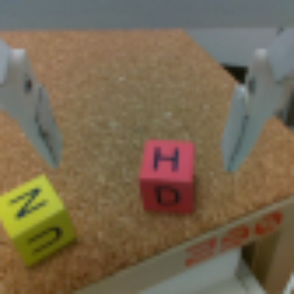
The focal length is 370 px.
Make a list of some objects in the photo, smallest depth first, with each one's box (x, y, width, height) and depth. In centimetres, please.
yellow letter cube: [0, 175, 74, 91], 22.5 cm
red letter cube: [140, 140, 56, 74], 24.4 cm

